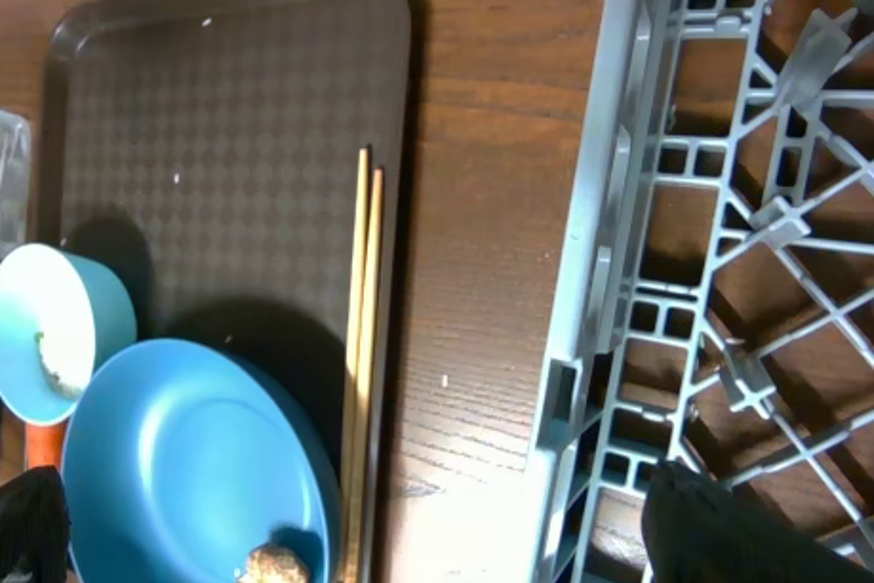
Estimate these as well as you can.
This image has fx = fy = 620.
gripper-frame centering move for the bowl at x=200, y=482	Left: 10.5 cm; down: 20.5 cm.
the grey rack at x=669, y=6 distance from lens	22.7 cm.
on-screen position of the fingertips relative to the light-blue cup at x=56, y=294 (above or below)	Below.
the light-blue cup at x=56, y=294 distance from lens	44.5 cm.
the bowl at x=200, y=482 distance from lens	39.6 cm.
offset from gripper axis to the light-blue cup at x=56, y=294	Left: 22.3 cm; down: 11.6 cm.
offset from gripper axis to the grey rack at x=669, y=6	Right: 11.3 cm; up: 7.2 cm.
